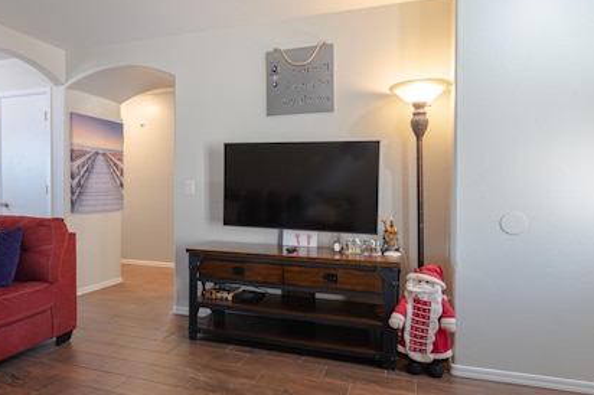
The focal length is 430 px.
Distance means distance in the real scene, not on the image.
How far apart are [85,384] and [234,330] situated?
1075mm

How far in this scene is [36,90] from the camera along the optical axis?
4188 mm

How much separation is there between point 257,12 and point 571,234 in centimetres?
254

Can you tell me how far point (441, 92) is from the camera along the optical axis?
3.07 meters

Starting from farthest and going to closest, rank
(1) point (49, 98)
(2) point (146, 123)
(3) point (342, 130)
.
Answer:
(2) point (146, 123) → (1) point (49, 98) → (3) point (342, 130)

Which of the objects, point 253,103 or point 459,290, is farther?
point 253,103

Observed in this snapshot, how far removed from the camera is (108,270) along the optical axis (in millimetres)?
4656

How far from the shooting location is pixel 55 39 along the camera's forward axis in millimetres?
3722

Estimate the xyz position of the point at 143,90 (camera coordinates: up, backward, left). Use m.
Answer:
(1.28, -4.89, 1.85)

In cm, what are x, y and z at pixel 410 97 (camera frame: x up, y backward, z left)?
(65, -293, -71)

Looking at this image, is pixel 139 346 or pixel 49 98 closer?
pixel 139 346

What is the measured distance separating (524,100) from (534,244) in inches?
32.9

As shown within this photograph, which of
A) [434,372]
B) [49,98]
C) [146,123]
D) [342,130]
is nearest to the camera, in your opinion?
[434,372]

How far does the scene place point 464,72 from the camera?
9.07 ft

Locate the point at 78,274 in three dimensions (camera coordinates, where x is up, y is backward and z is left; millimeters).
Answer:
(-815, -4181, 2308)

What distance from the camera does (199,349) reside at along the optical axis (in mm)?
2922

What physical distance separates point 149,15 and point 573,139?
2.98 meters

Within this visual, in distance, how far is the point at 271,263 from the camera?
295 cm

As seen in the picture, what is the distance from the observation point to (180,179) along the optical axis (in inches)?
146

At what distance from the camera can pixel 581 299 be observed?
2638mm

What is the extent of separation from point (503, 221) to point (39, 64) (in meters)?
4.02

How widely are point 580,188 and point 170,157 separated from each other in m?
4.75

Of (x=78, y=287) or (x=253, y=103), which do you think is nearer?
(x=253, y=103)
